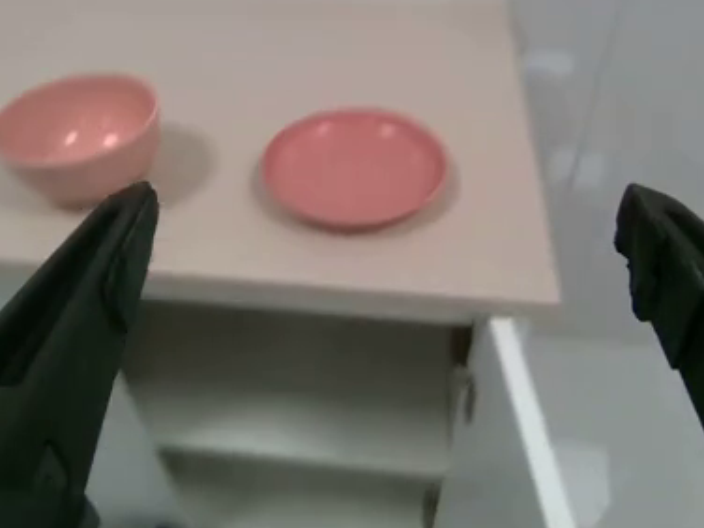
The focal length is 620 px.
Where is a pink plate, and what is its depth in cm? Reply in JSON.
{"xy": [354, 163], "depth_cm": 59.5}
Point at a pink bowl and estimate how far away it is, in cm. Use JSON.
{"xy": [75, 132], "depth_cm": 59.8}
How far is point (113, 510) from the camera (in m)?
0.948
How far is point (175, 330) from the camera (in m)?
0.891
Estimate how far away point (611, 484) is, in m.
1.109
